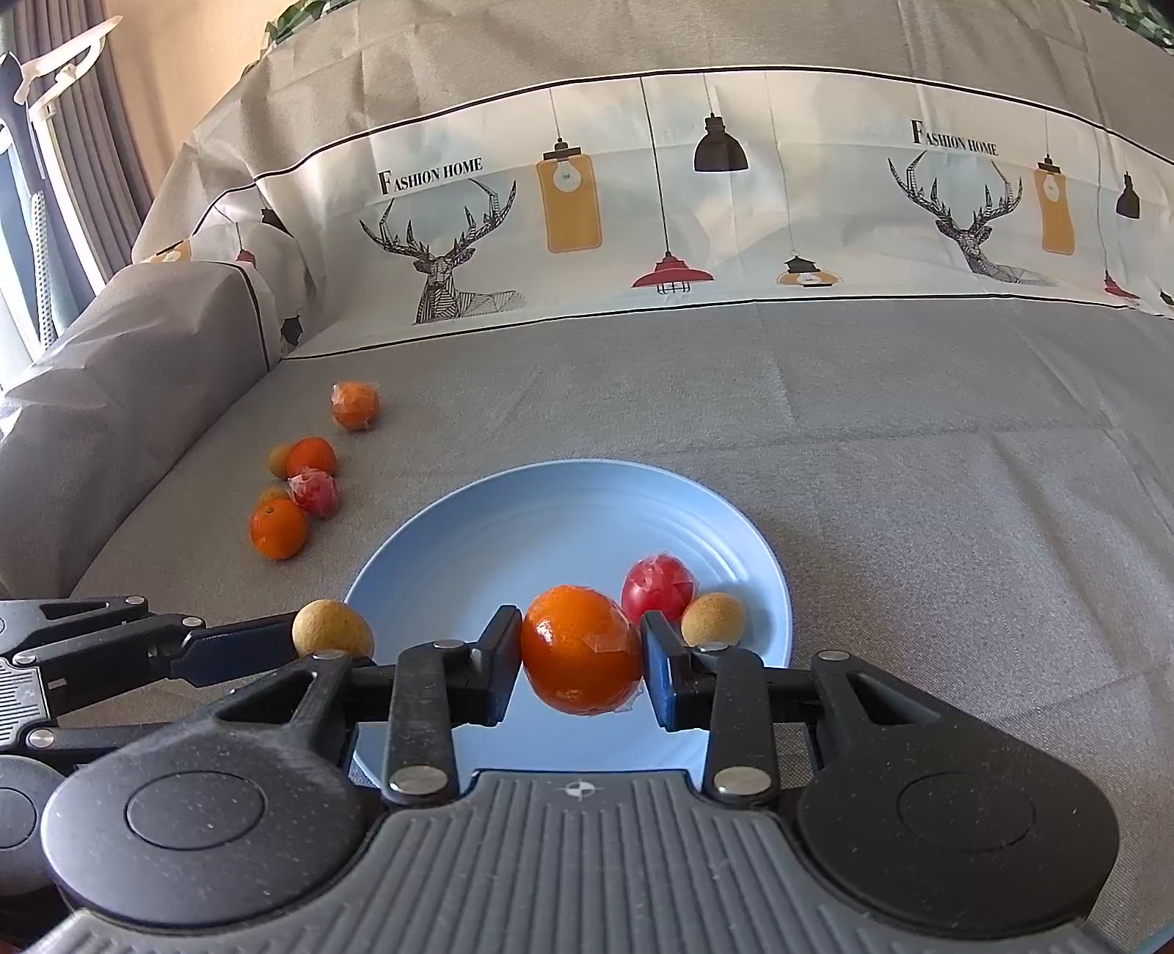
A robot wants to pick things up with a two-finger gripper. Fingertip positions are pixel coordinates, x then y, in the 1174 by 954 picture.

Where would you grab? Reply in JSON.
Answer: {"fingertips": [[248, 556], [339, 476]]}

